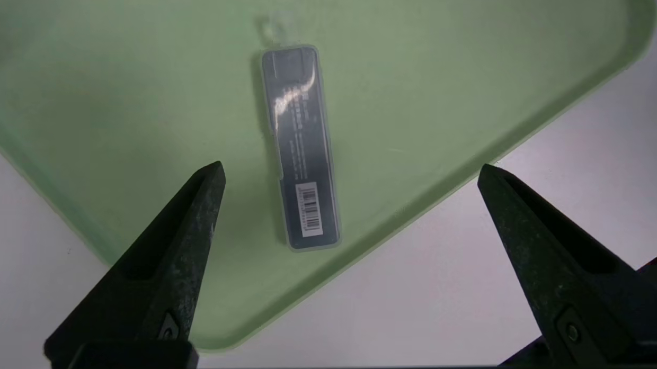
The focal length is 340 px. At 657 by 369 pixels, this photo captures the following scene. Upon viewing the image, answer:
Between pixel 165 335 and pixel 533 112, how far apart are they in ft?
0.810

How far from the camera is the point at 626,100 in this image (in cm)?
23.3

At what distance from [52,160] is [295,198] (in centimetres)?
15.8

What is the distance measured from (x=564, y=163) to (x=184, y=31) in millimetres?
267

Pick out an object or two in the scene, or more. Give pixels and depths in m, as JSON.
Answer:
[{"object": "grey case", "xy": [301, 147], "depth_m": 0.209}, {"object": "green tray", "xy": [121, 99], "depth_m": 0.212}]

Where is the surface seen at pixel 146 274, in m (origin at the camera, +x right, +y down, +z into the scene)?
(-0.042, 0.021, 0.077)

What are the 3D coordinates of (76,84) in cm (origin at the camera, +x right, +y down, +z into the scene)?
(-15.7, -6.2, 21.0)

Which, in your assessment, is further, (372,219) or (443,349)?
(443,349)

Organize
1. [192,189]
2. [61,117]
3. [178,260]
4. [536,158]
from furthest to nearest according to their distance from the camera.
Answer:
[536,158]
[61,117]
[192,189]
[178,260]

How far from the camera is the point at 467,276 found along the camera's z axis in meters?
0.245

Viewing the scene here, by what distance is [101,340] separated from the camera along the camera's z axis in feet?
0.201

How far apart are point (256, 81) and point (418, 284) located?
6.97 inches

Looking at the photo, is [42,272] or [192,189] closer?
[192,189]

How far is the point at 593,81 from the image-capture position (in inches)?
9.01

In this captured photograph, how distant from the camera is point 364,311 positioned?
0.245 metres

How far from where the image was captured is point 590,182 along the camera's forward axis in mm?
241

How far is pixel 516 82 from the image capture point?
0.226 meters

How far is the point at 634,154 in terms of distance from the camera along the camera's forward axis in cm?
23.9
